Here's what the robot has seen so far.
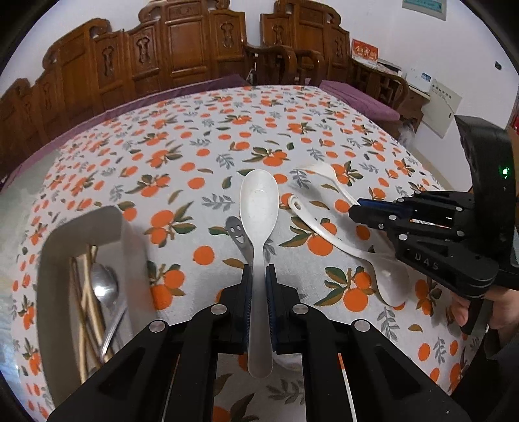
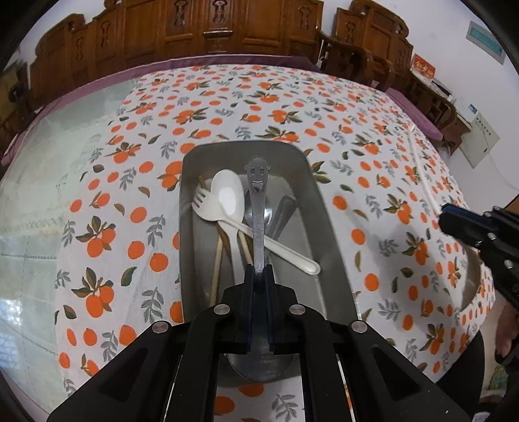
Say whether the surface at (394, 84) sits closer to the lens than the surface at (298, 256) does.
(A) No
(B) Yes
A
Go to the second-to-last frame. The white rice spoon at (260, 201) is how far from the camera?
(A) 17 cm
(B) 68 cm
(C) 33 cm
A
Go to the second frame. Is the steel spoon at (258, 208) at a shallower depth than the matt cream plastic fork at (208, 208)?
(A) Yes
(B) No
A
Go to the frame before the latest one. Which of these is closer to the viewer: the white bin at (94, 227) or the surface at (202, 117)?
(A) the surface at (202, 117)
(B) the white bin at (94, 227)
B
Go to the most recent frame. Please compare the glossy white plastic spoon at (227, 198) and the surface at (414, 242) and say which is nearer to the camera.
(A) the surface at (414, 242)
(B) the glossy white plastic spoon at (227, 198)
B
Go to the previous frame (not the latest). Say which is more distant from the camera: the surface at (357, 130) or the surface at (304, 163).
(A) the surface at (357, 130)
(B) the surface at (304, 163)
A
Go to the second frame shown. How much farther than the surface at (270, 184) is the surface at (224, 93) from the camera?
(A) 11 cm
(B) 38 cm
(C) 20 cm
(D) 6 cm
A
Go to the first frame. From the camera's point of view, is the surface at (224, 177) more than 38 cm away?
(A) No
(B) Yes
A
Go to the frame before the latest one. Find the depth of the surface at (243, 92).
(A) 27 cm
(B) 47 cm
B
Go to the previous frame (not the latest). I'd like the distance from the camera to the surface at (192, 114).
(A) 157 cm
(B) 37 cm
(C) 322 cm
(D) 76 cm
B
